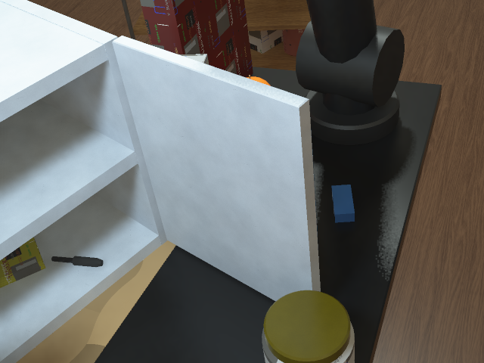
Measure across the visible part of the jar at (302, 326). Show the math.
Physical size ~ 7.9 cm
Opposite edges: (264, 326), (352, 326)
Size in the image = 352 - 264 = 88 px
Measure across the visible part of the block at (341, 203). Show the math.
Physical size ~ 2.5 cm
Opposite edges: (333, 204), (352, 202)
Size in the image = sqrt((352 - 333)**2 + (204 - 202)**2) = 19 px
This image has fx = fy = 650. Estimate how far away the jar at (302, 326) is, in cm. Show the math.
Depth = focal length * physical size / size in the image = 650 * 7.9 / 88 = 58.4 cm
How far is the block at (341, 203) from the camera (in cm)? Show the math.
Depth = focal length * physical size / size in the image = 650 * 2.5 / 19 = 85.5 cm
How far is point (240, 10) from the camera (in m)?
1.02
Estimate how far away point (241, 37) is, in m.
1.04
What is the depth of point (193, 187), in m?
0.70
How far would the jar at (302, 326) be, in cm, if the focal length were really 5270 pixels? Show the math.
Depth = focal length * physical size / size in the image = 5270 * 7.9 / 88 = 473.1 cm
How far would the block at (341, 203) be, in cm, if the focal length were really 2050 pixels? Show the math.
Depth = focal length * physical size / size in the image = 2050 * 2.5 / 19 = 269.7 cm
